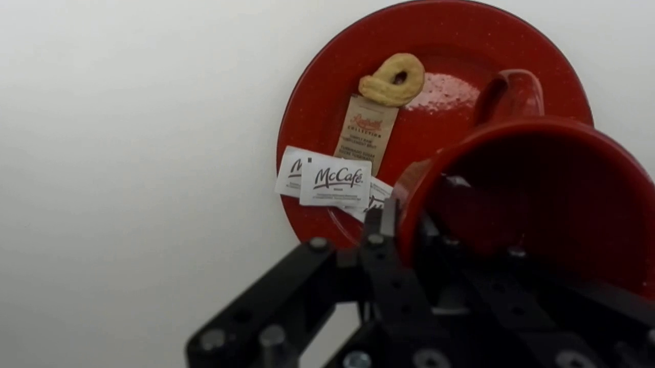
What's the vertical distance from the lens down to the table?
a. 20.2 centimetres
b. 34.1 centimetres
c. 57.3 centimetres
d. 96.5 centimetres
b.
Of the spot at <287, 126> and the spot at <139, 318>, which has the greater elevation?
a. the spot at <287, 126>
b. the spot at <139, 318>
a.
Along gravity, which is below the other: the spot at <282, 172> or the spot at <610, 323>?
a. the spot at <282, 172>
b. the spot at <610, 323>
a.
